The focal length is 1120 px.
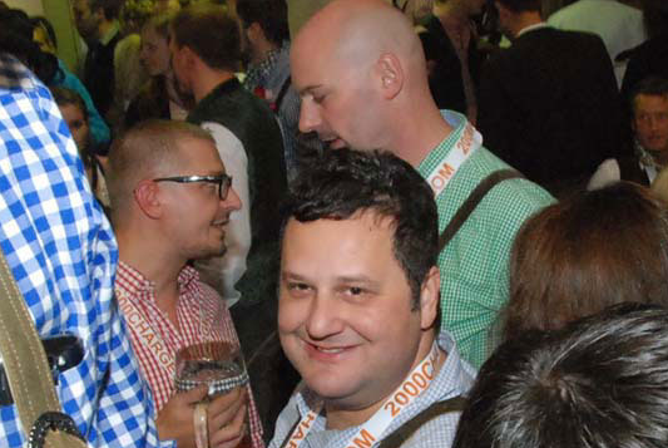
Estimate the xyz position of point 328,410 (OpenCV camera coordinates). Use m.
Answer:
(-0.01, 0.41, 2.44)

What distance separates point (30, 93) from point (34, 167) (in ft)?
0.42

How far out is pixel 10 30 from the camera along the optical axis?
562 cm

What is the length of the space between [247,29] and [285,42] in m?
0.27

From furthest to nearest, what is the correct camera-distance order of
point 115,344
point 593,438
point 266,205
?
point 266,205
point 115,344
point 593,438

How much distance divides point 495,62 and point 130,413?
16.6 ft

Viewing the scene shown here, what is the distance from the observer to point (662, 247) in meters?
2.44

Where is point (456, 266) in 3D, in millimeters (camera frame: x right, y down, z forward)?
(373, 131, 3386)

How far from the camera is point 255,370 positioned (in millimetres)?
3855

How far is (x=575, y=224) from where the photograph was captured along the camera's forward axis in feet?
8.22

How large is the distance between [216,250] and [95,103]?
19.9 feet

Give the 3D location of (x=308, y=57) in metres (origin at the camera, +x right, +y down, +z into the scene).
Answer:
(-0.08, -0.57, 3.93)

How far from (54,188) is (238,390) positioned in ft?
4.36

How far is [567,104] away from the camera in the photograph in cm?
596

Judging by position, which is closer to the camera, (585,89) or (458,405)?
(458,405)

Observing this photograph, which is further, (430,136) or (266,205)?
(266,205)

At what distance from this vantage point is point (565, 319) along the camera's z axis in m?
2.40

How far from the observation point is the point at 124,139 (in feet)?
12.7

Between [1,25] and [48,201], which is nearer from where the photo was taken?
[48,201]

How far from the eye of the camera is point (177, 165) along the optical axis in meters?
3.68

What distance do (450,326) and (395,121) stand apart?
2.55 ft

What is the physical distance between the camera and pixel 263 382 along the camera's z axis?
3776 mm

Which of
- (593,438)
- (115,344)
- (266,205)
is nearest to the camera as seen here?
(593,438)
